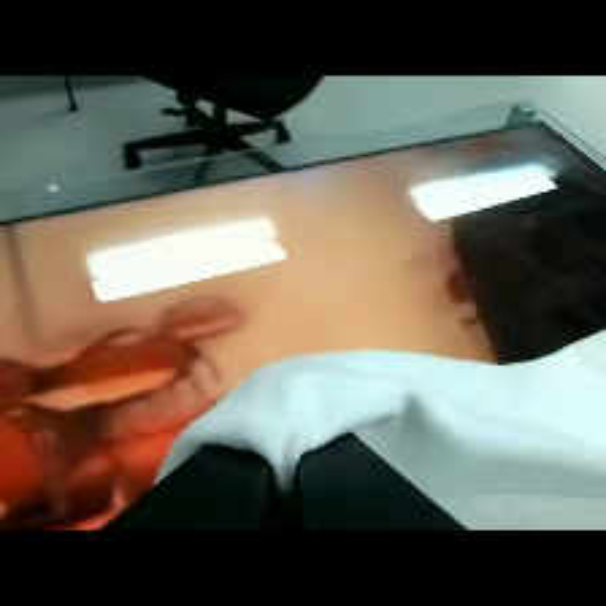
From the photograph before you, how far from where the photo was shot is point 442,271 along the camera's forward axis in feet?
3.39

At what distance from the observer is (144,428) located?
0.79 meters

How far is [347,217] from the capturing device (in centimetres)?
111.0

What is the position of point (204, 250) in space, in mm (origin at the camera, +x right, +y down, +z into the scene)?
(-122, -98, 1015)

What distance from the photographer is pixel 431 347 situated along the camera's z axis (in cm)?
92.2

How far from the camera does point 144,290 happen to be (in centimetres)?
94.3

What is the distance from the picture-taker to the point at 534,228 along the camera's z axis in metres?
1.14

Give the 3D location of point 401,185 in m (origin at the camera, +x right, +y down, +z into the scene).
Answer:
(0.218, -0.235, 1.191)

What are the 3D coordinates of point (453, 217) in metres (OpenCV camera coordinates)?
(0.299, -0.167, 1.138)

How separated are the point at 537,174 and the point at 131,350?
856mm

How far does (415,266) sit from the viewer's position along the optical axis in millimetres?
1040

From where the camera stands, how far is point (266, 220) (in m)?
1.08

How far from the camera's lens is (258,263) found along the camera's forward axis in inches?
39.65

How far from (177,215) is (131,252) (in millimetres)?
117

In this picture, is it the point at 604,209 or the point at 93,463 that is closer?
the point at 93,463

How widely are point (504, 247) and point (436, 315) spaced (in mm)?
223

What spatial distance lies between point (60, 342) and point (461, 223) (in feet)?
2.26

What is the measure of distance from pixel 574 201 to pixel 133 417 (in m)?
0.90

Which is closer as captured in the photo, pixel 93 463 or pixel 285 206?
pixel 93 463

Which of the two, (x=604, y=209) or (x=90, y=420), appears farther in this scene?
(x=604, y=209)

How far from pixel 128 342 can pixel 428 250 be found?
51.1 centimetres
